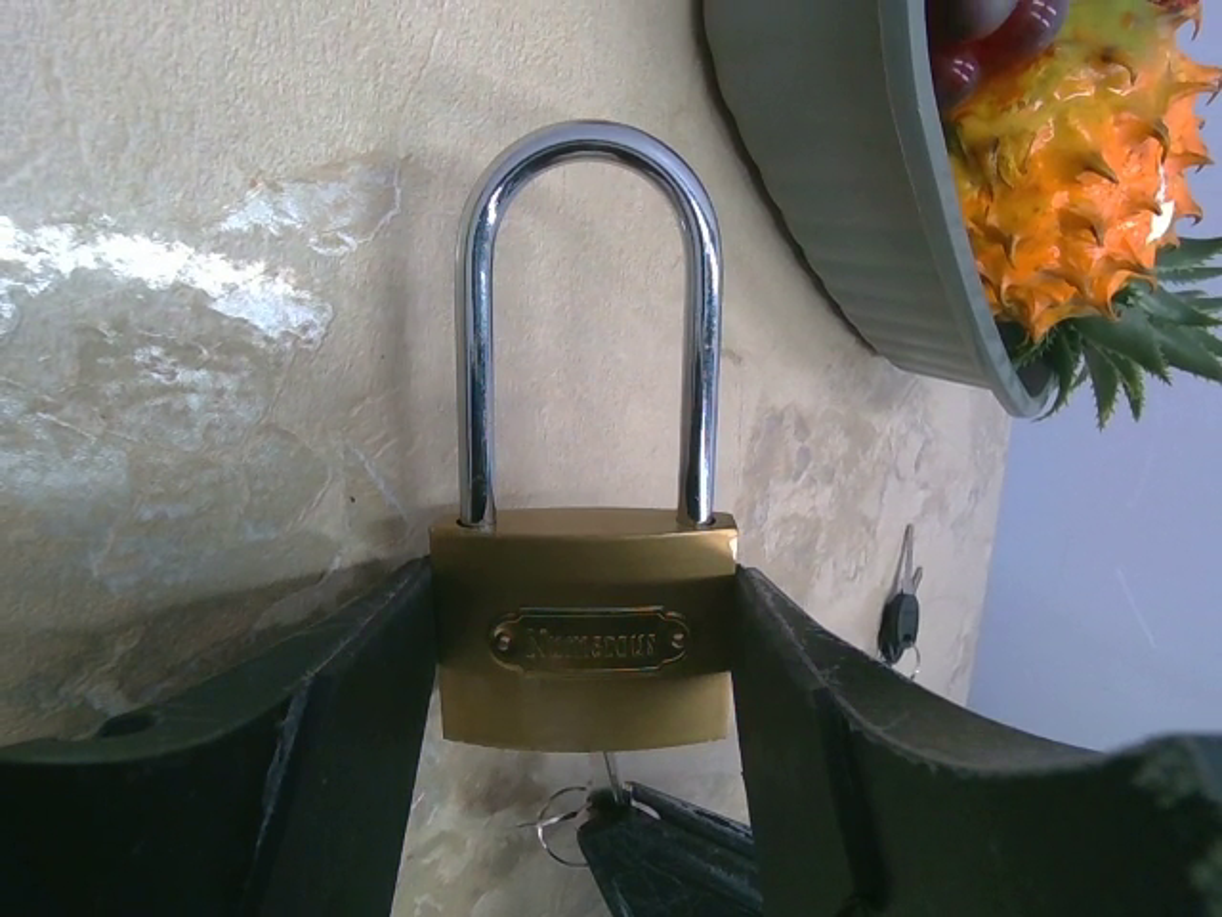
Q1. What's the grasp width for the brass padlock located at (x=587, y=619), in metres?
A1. Roughly 0.045 metres.

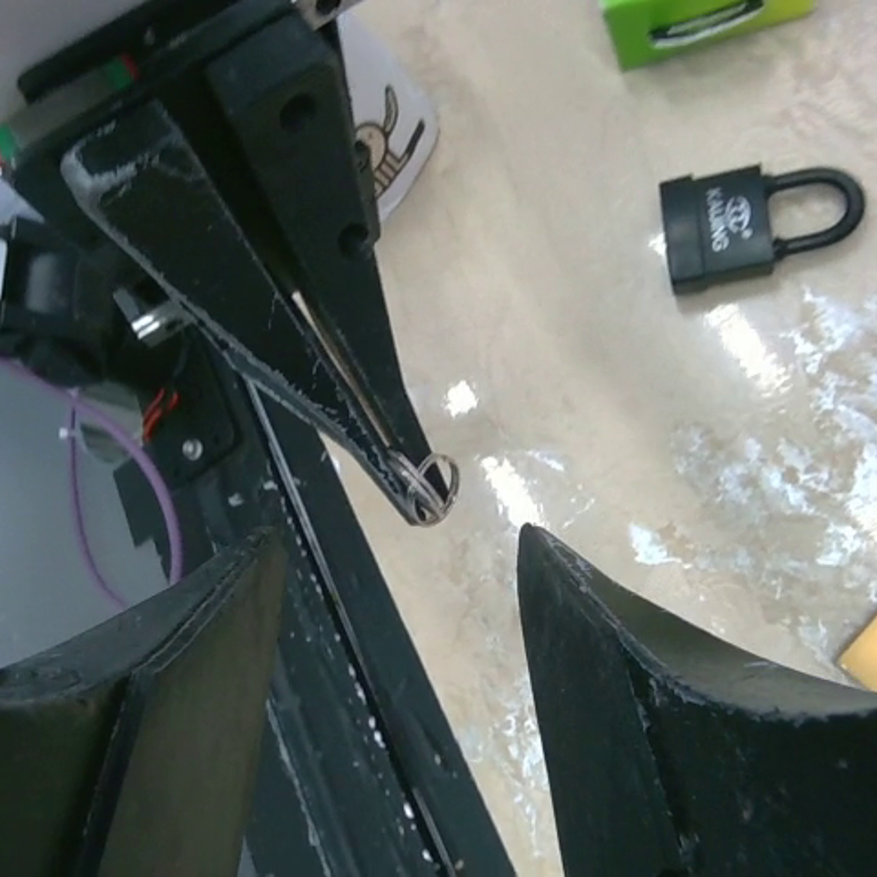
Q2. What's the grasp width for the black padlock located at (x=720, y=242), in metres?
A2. Roughly 0.052 metres.

